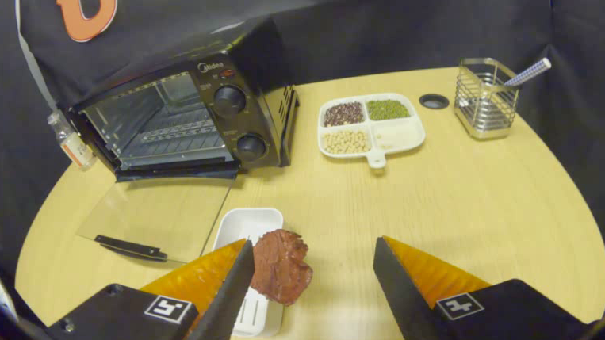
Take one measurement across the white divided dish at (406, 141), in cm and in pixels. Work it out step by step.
Physical size ~ 16.0 cm
Opposite edges: (317, 139), (423, 124)
Size in the image = sqrt((423 - 317)**2 + (139 - 124)**2) = 107 px
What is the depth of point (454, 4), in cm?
49.0
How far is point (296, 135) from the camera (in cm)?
40.5
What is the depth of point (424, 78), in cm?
49.1
